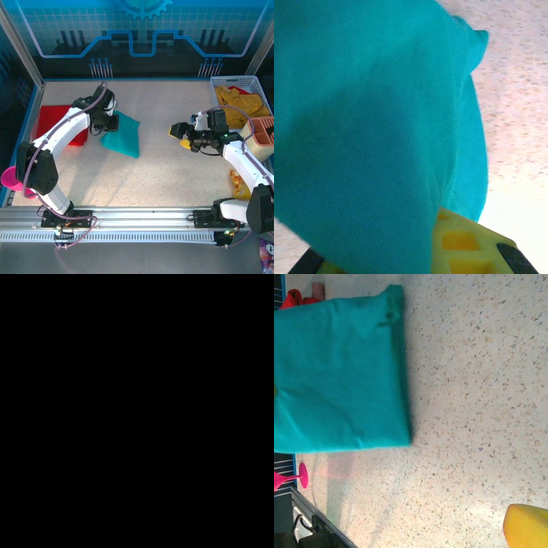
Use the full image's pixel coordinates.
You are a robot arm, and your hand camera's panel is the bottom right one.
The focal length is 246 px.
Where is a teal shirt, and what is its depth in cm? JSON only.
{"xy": [321, 374], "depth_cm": 28.8}
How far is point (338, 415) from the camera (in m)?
0.300
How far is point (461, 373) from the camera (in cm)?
24.4
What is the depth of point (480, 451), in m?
0.234
